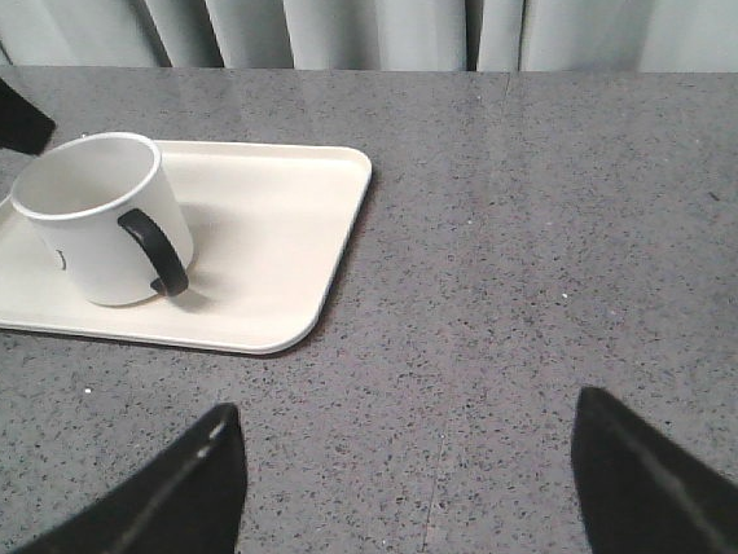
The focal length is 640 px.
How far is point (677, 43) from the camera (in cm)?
61.0
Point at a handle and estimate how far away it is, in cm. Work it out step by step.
Pixel: (171, 281)
Edges: (133, 210), (176, 294)
Span in the image = sqrt((176 - 133)^2 + (294 - 210)^2) = 94 px
True span ≈ 5.9 cm
Distance from the camera = focal length * true span / span in the image = 640 * 5.9 / 94 = 40.2 cm
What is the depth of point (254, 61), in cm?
71.4
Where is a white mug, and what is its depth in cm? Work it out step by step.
Pixel: (100, 177)
Edges: (73, 142), (132, 302)
Span in the image = sqrt((132 - 73)^2 + (302 - 142)^2) = 171 px
True span ≈ 11.7 cm
Distance from the camera = focal length * true span / span in the image = 640 * 11.7 / 171 = 43.8 cm
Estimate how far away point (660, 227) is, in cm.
45.5
